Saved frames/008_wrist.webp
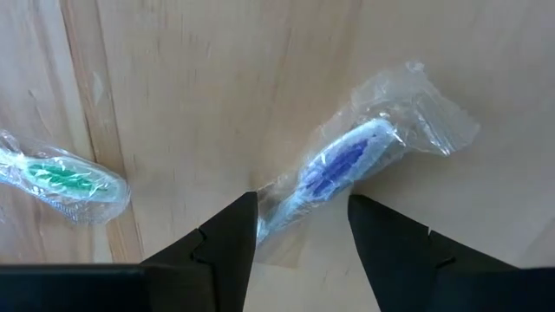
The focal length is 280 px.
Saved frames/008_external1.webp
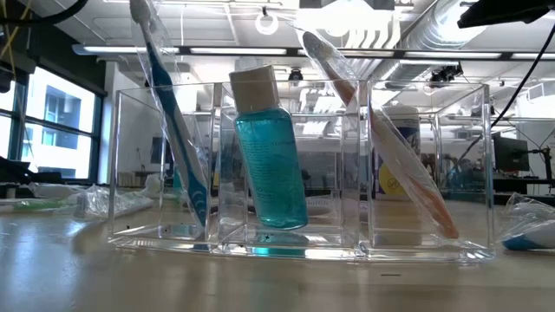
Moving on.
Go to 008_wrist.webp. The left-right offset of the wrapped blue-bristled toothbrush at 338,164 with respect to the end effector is 0.9 centimeters to the right.
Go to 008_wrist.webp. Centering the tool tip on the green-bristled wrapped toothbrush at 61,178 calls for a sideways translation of 9.3 centimeters to the left.
